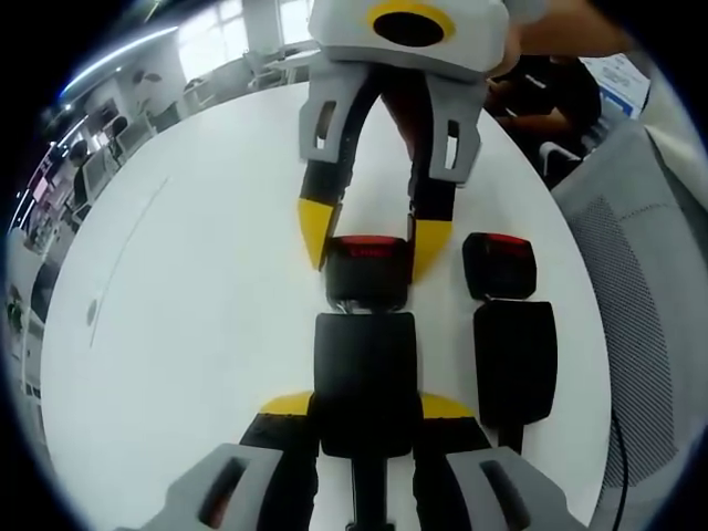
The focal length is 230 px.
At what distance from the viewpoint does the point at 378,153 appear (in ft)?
0.76

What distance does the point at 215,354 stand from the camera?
0.424 feet

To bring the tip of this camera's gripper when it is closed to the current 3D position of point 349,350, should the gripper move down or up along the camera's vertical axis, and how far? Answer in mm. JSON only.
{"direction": "up", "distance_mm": 28}

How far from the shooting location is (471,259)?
0.14 m

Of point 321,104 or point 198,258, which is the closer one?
point 321,104

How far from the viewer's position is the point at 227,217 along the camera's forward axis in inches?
7.43

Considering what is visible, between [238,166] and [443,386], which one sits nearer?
[443,386]

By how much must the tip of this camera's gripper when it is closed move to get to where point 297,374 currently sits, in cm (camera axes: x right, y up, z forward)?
(-4.3, 0.4, 1.3)

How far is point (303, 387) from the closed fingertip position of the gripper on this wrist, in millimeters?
40

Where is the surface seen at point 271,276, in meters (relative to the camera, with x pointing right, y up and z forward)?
(-0.066, 0.004, 0.158)

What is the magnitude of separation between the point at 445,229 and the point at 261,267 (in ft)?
0.42

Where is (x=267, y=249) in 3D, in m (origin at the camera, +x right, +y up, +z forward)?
(-0.074, 0.025, 0.169)

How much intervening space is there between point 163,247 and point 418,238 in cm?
24.6

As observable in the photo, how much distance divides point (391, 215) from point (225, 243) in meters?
0.14

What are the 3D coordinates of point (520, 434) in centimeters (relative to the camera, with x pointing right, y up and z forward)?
(9.6, -9.4, 9.7)

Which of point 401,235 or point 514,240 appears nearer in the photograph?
point 514,240

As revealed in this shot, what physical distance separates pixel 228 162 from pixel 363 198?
0.20 m

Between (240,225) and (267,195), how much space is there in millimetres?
40

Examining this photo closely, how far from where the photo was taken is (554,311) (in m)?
0.14

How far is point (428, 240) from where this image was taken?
0.422 feet

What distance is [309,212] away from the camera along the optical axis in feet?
0.41

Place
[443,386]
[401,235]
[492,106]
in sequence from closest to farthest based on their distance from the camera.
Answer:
[443,386]
[401,235]
[492,106]

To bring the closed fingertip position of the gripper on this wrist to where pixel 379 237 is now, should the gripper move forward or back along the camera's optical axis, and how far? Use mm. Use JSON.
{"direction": "forward", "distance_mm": 24}

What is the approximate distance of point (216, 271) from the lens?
161 mm

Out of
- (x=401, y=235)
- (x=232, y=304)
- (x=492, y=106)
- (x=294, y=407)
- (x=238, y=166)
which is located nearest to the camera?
(x=294, y=407)

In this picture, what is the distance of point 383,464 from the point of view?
82 mm

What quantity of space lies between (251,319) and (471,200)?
0.697 ft
